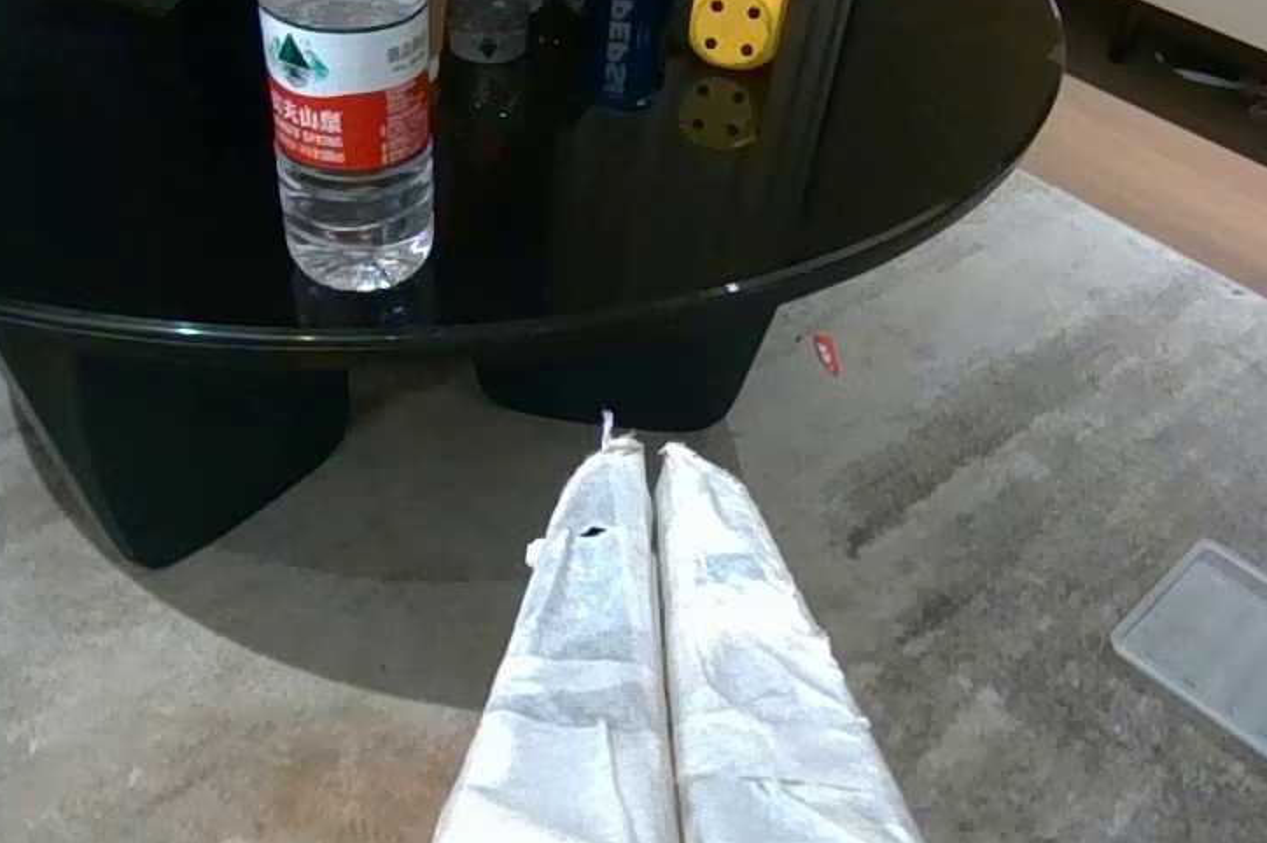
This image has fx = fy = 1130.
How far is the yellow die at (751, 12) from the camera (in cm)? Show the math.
True span ~ 5.2 cm
Edge pixels: (694, 2), (785, 19)
Span in the image = sqrt((785 - 694)**2 + (19 - 2)**2) = 93 px
Depth = focal length * true span / span in the image = 1130 * 5.2 / 93 = 63.2 cm
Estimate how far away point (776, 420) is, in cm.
109.7
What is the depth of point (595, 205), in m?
0.549
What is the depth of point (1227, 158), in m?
1.516
